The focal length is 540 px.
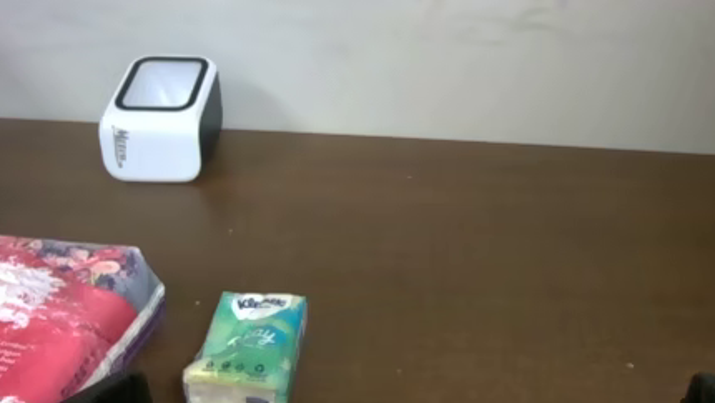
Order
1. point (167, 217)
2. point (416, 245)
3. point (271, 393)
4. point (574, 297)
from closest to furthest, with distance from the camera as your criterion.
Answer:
point (271, 393), point (574, 297), point (416, 245), point (167, 217)

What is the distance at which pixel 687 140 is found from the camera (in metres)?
0.59

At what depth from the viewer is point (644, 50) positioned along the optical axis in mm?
542

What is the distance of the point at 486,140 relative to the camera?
0.62 metres

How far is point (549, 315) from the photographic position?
35.9cm

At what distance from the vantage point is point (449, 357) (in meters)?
0.33

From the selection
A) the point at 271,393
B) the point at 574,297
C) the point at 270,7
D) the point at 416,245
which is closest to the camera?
the point at 271,393

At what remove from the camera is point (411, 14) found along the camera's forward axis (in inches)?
21.98

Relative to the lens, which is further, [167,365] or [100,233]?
[100,233]

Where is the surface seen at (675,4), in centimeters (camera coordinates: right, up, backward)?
(32.4, 20.1, -51.5)

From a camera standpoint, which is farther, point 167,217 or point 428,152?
point 428,152

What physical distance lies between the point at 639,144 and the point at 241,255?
1.518ft

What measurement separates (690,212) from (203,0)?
533mm

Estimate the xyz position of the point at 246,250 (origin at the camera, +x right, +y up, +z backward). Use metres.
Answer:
(-0.085, -0.038, -0.434)

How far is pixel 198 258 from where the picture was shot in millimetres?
426

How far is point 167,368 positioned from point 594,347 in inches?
10.37

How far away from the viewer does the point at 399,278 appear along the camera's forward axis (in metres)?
0.40

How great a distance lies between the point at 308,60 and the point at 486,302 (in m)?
0.35

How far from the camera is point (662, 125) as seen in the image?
0.58 m

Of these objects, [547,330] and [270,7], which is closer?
[547,330]

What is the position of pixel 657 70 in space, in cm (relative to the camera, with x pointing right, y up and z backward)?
(32.5, 14.2, -55.1)

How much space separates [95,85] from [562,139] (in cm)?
53.9

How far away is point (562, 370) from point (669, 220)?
0.769 feet
